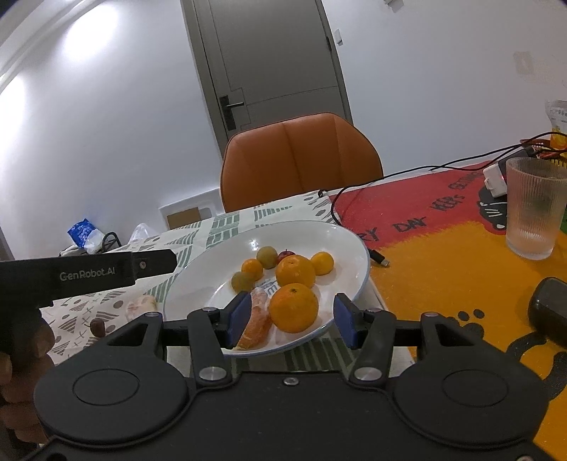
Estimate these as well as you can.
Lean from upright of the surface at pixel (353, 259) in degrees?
45 deg
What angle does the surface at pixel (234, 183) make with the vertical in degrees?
26 deg
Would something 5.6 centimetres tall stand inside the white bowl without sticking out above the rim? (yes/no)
no
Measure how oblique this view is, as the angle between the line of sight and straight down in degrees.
66 deg
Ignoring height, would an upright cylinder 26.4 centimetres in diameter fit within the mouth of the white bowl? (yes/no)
no
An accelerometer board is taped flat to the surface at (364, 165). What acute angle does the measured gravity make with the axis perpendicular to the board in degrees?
74 deg
